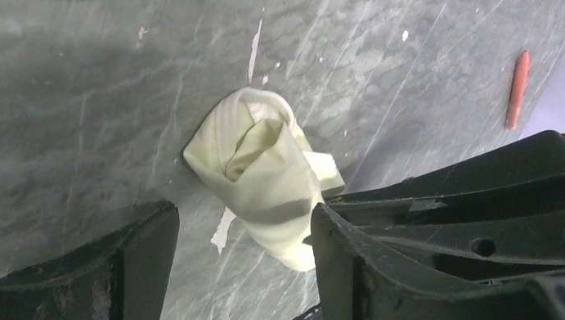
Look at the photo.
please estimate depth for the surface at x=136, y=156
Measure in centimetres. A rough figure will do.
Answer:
13 centimetres
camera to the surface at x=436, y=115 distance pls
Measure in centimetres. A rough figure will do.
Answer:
31 centimetres
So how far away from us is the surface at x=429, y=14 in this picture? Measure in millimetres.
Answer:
230 millimetres
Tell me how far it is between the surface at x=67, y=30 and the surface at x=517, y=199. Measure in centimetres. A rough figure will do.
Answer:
19 centimetres
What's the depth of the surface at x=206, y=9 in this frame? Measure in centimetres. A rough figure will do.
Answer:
12 centimetres
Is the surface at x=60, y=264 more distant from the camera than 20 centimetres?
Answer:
no
